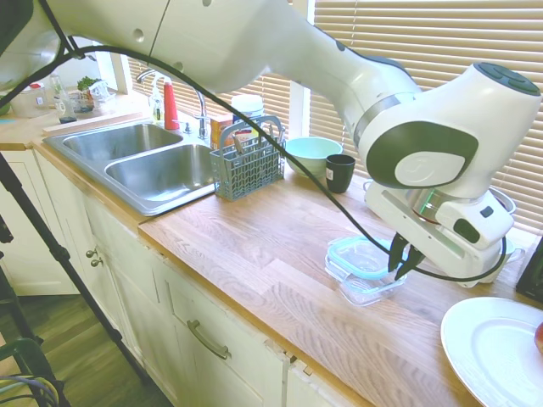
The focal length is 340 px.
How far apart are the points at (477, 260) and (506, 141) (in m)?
0.149
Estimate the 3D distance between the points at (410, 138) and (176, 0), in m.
0.225
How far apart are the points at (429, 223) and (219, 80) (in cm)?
34.1
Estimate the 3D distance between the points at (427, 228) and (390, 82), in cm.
20.8
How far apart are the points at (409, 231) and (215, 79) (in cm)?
35.9
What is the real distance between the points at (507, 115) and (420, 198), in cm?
13.2
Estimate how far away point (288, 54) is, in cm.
35.0
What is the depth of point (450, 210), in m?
0.395
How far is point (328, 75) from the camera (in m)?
0.385
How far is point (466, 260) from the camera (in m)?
0.423
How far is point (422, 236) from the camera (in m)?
0.469
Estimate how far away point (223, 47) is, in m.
0.234
